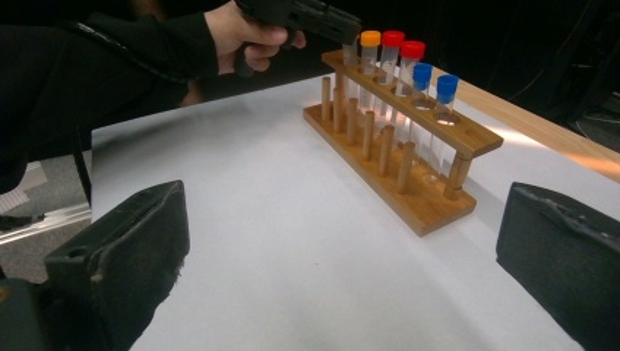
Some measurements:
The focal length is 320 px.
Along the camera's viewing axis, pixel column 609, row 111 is 62 inches out.
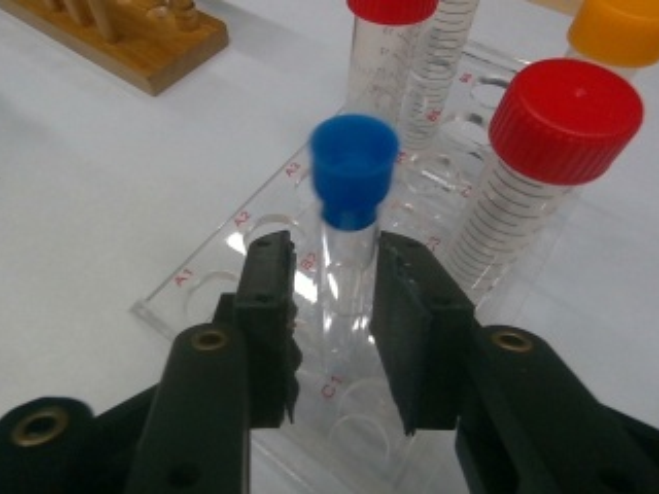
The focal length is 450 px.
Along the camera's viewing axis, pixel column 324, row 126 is 3 inches out.
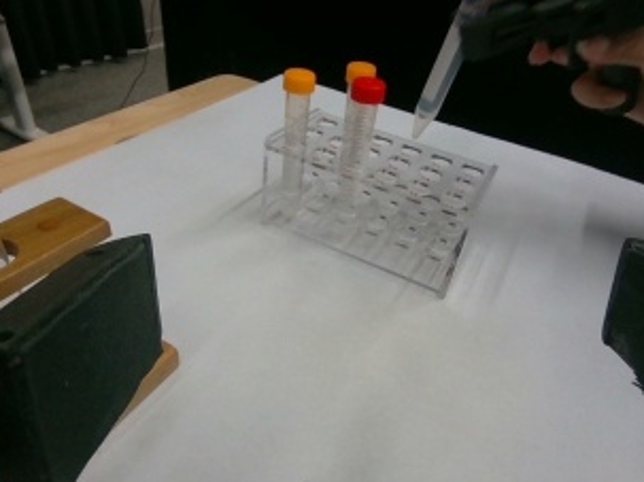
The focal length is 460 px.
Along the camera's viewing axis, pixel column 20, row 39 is 76 inches out.
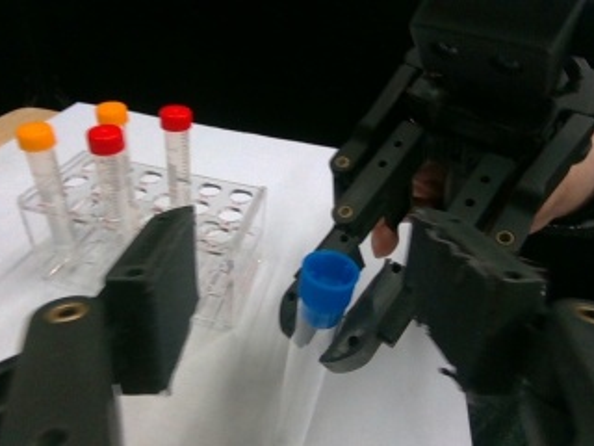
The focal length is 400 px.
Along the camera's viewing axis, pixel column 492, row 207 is 6 inches out.
